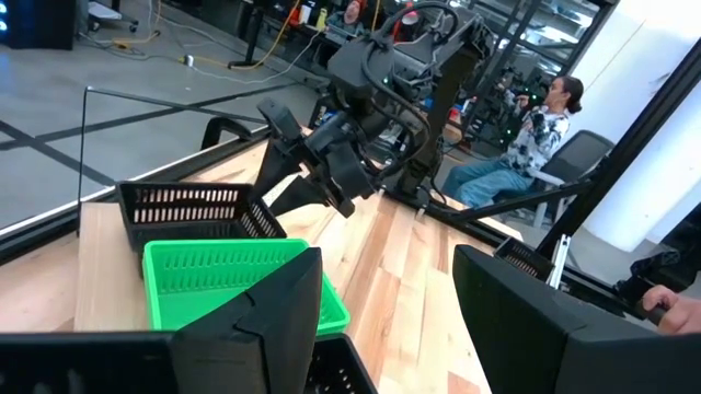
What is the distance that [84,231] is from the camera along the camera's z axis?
1.200ft

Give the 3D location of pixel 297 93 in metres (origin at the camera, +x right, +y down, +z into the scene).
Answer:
(-0.617, -1.166, 3.866)

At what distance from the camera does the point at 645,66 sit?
3187 millimetres

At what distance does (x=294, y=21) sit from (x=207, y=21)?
5.950ft

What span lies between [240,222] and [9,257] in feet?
0.758

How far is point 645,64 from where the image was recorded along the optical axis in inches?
125.29

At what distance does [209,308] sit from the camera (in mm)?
335

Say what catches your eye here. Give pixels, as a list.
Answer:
- seated person (542,120)

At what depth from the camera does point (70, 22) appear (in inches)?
107.35

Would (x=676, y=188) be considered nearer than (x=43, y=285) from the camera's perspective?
No

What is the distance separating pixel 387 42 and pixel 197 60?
12.890ft

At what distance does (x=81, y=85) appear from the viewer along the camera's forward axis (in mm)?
2419

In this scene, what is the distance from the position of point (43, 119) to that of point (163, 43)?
2.210 m

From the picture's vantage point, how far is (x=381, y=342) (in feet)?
1.519

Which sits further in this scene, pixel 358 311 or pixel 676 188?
pixel 676 188

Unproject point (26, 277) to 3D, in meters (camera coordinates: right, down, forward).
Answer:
(-0.323, 0.076, 0.346)

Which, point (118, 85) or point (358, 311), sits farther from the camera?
point (118, 85)

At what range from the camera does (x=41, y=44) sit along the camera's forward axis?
2.603 m
